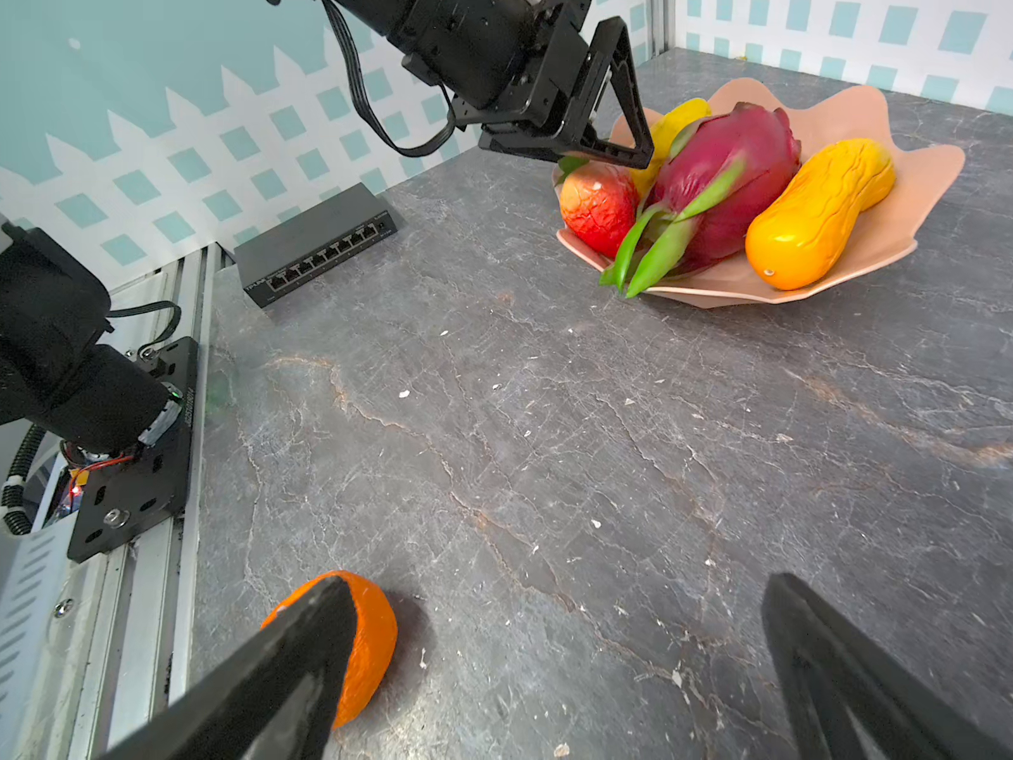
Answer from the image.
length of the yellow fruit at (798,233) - 4.2 in
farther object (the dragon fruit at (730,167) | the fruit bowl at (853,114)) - the fruit bowl
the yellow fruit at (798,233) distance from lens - 9.3 in
